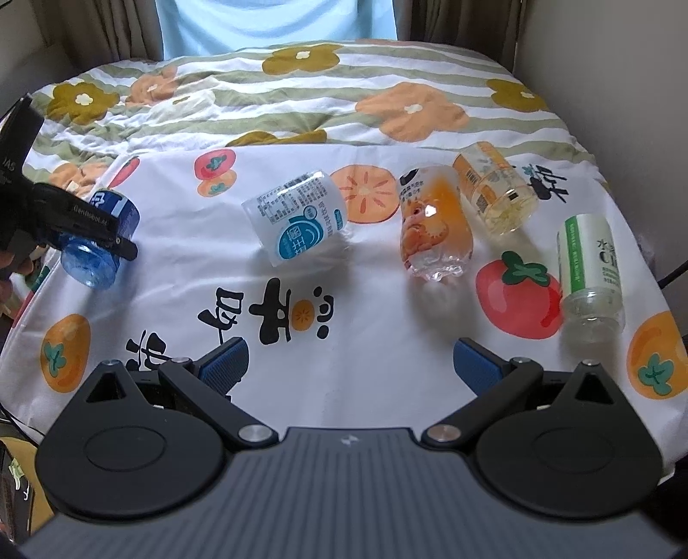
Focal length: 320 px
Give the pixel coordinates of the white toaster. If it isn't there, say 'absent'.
absent
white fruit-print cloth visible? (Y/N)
Y
